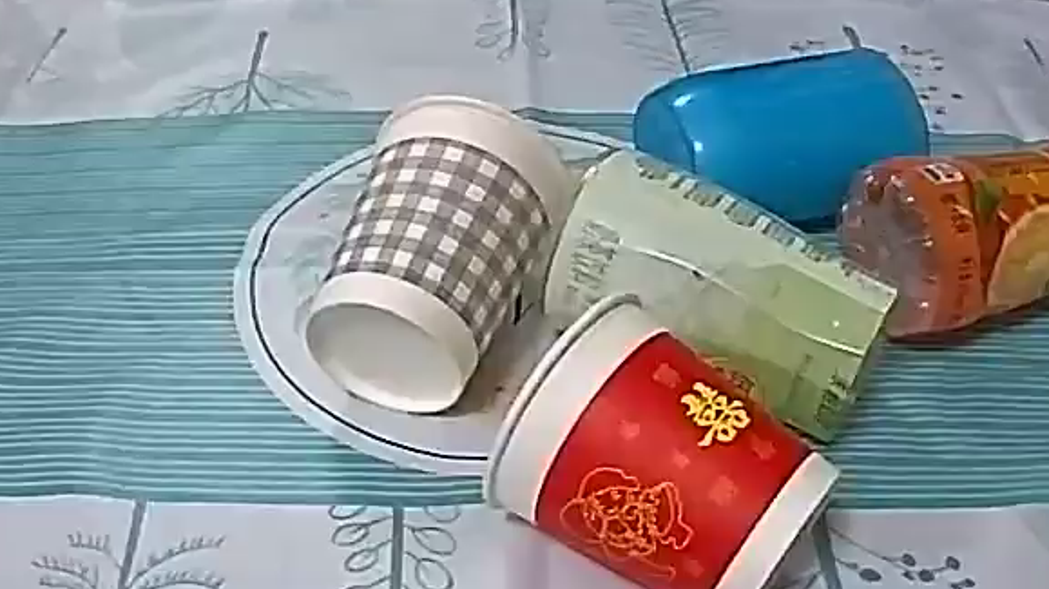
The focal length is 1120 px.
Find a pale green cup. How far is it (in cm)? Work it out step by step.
Pixel: (720, 283)
Endpoints: (564, 225), (868, 359)
Span in pixels = sqrt((868 - 564)^2 + (359 - 225)^2) = 332 px
Actual span ≈ 10.1 cm
Depth = focal length * actual span / span in pixels = 1120 * 10.1 / 332 = 34.1 cm
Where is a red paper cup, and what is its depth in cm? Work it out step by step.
Pixel: (665, 464)
Endpoints: (527, 379), (796, 544)
Span in pixels = sqrt((796 - 527)^2 + (544 - 379)^2) = 316 px
Actual span ≈ 7.9 cm
Depth = focal length * actual span / span in pixels = 1120 * 7.9 / 316 = 28.0 cm
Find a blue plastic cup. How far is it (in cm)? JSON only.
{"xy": [783, 135], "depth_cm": 39.2}
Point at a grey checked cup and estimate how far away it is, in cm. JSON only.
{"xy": [430, 261], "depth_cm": 32.8}
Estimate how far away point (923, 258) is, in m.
0.352
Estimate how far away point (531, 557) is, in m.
0.322
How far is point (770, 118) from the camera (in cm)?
39.3
